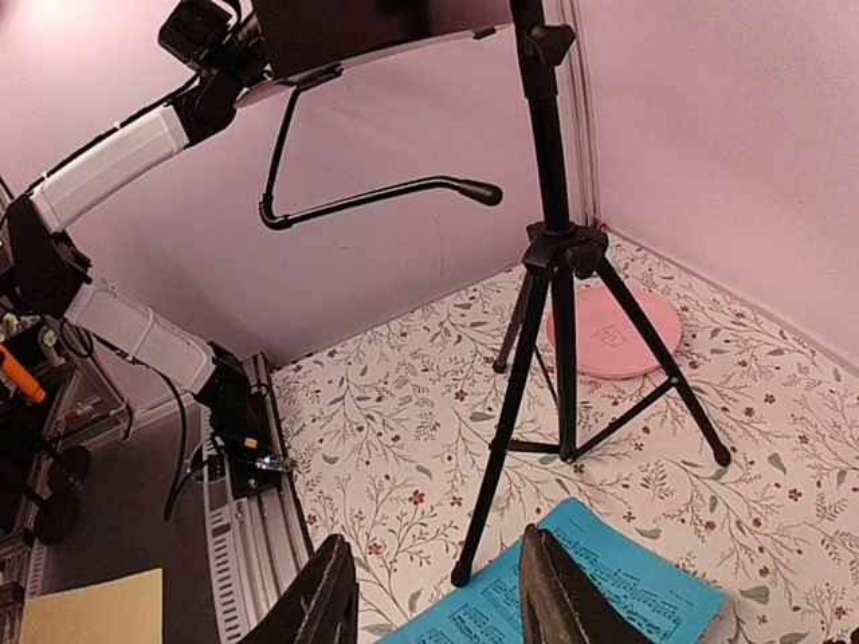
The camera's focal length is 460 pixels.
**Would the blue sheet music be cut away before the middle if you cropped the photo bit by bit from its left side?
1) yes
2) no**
2)

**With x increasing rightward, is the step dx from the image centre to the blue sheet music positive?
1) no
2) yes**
2)

